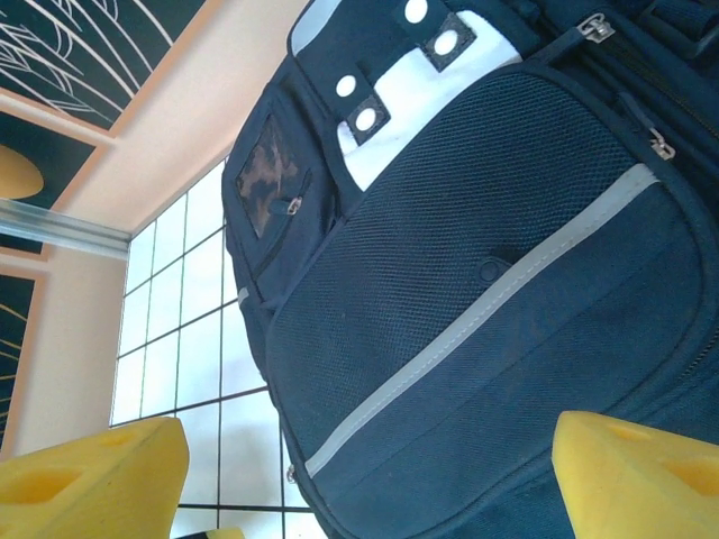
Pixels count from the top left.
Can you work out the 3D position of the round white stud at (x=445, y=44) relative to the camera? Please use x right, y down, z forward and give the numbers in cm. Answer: [4.7, -12.5, 23.9]
